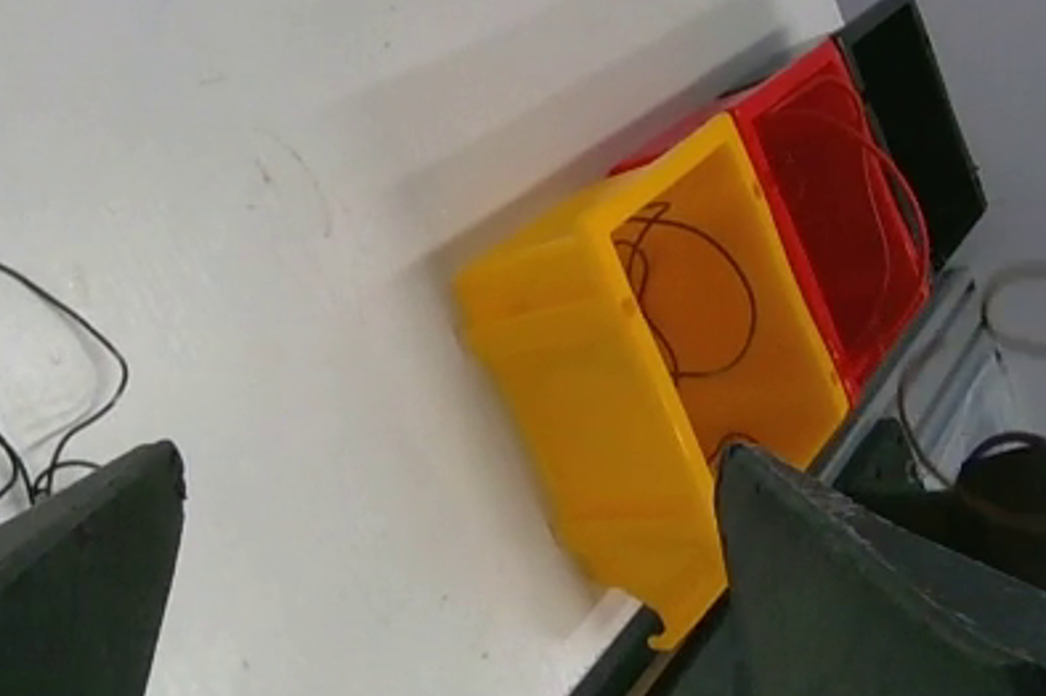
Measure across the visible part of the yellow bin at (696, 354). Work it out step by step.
Actual span ≈ 13.2 cm
Opposite edges: (533, 457), (814, 326)
Span in pixels = sqrt((814 - 533)^2 + (457 - 326)^2) = 310 px
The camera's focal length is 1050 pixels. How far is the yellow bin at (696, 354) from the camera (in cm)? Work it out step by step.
Depth = focal length * actual span / span in pixels = 1050 * 13.2 / 310 = 44.7 cm
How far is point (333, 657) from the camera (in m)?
0.342
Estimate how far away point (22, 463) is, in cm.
28.3
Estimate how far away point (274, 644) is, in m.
0.328
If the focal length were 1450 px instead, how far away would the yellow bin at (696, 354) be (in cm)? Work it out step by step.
Depth = focal length * actual span / span in pixels = 1450 * 13.2 / 310 = 61.7 cm
